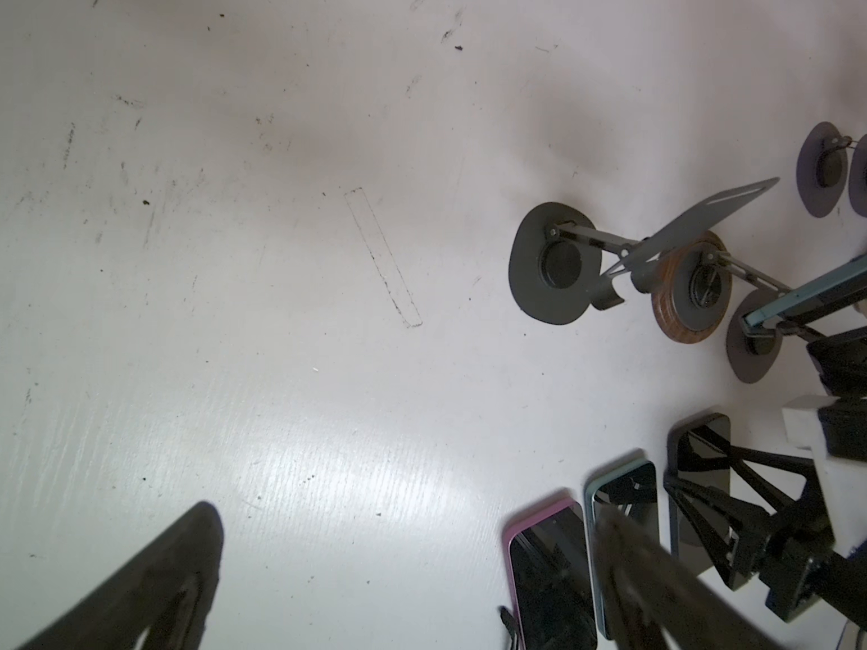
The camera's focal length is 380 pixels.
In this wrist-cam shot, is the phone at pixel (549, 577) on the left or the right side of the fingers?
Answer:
right
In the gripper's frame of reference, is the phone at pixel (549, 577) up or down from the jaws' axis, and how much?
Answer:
8.7 in down
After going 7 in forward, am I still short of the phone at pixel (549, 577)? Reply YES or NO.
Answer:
NO
